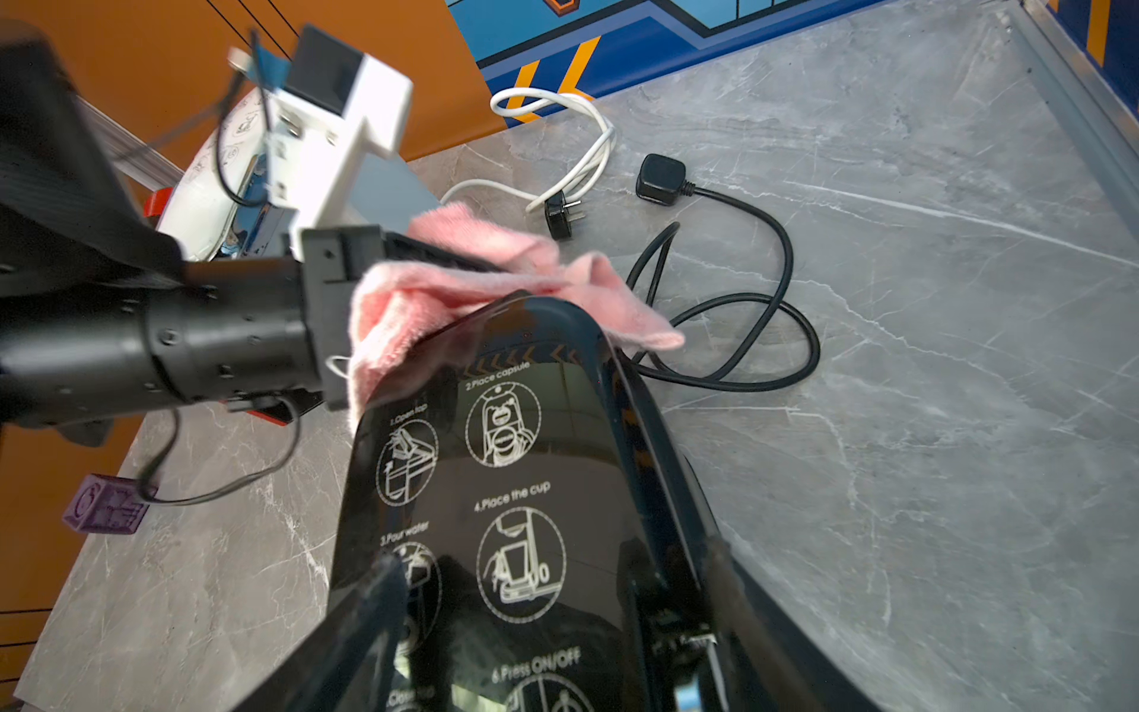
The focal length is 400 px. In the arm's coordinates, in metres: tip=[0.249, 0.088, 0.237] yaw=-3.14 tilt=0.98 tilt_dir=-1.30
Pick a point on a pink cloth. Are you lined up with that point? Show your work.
Pink cloth: at (409, 298)
Going straight down, the gripper lands at: (559, 575)
Offset right in the image ≈ -0.057 m
Offset up in the image ≈ 0.082 m
Image right, in the arm's axes = (cos(yaw), sin(yaw)) = (cos(-3.14), sin(-3.14)) = (-1.000, -0.002)
Image up, in the arm's axes = (-sin(yaw), cos(yaw)) = (0.002, -1.000)
Move = offset right · image right + offset up · image up = -0.057 · (-1.000, -0.002) + 0.082 · (0.002, -1.000) = (0.057, -0.082) m
New position = tip + move = (0.249, 0.088) + (0.057, -0.082) = (0.306, 0.006) m
Distance to move = √(0.057² + (-0.082)²) = 0.100 m
Lined up (within 0.02 m)? 0.100 ≥ 0.02, so no
